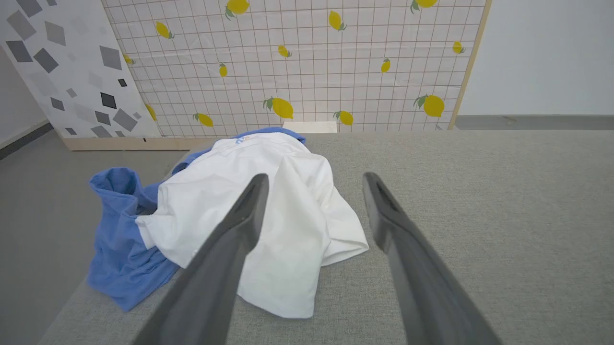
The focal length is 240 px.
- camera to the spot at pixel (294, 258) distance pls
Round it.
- approximately 21cm
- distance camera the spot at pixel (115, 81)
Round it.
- approximately 92cm
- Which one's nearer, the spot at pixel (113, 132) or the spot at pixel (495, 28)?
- the spot at pixel (495, 28)
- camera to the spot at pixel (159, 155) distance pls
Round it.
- approximately 111cm
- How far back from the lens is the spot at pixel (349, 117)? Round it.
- approximately 96cm
